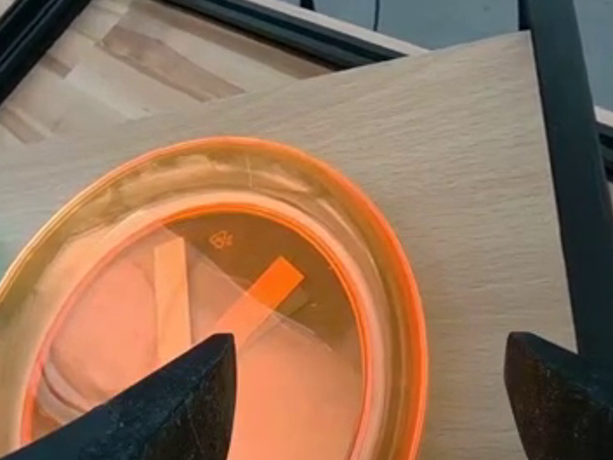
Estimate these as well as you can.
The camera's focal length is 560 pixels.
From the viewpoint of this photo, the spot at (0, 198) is 24.8 centimetres away.
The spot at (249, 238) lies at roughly 19.2 centimetres from the camera.
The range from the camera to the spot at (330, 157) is 19.8 centimetres.
